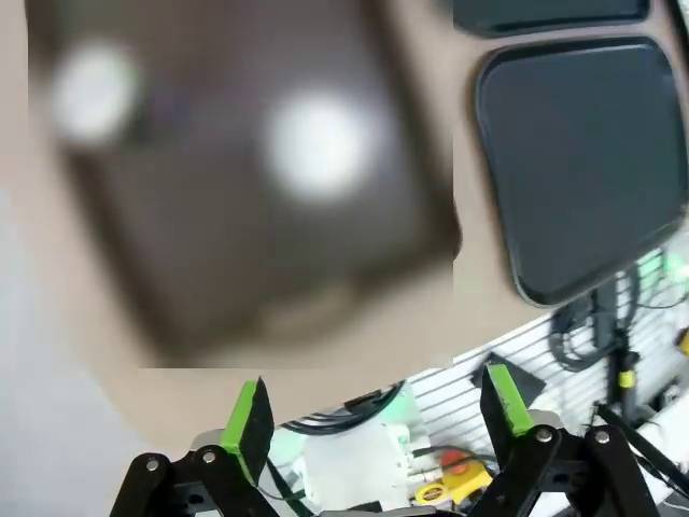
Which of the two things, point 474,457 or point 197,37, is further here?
point 474,457

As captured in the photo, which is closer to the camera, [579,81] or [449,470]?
[579,81]

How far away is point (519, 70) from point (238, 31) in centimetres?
25.1

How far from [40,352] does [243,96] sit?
1.150 feet

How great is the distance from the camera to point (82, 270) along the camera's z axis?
296 mm

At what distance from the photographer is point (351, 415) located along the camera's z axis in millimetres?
514

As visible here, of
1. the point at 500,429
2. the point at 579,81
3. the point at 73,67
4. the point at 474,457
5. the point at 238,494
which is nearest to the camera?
the point at 238,494

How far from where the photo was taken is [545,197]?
34.7 centimetres

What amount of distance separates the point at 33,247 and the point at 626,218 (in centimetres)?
62.7

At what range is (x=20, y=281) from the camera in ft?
0.940

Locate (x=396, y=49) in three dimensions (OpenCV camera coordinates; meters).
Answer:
(0.043, -0.178, 0.289)

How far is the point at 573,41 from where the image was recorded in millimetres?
306

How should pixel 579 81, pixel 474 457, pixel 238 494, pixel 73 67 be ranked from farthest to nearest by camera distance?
pixel 474 457 > pixel 579 81 > pixel 73 67 > pixel 238 494

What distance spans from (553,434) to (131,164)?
0.322 metres

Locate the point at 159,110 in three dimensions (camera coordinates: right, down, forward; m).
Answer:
(-0.146, -0.121, 0.269)

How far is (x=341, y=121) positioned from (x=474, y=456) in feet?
1.887

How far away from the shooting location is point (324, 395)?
0.371 m

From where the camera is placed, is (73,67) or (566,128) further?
(566,128)

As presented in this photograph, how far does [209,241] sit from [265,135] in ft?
0.319

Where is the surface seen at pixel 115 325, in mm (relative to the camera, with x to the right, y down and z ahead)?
(-212, 57, 316)

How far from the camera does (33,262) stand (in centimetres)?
28.4

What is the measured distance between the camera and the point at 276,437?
1.702 feet

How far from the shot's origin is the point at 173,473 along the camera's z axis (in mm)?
96
